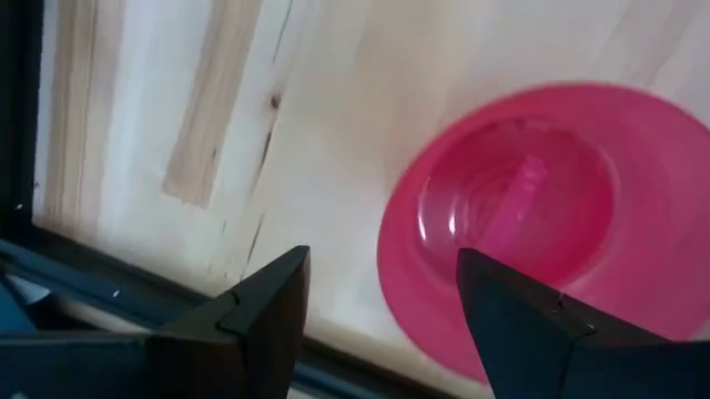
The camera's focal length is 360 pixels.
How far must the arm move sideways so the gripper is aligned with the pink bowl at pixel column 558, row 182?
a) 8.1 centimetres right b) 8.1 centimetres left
a
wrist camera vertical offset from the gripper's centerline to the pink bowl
0.9 centimetres up
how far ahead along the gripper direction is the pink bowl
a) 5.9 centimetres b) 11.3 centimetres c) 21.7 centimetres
a
